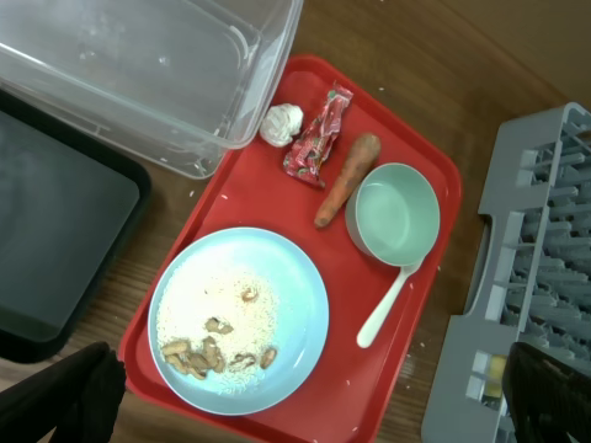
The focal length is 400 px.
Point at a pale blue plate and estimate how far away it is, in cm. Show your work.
Location: (248, 246)
Edge pixels: (238, 228), (238, 414)
Apparent span = 414 - 228 = 186 px
True span ≈ 18.3 cm
Distance = focal length × true span / apparent span = 400 × 18.3 / 186 = 39.4 cm
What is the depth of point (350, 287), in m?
0.48
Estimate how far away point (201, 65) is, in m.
0.42
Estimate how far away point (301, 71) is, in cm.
47.4
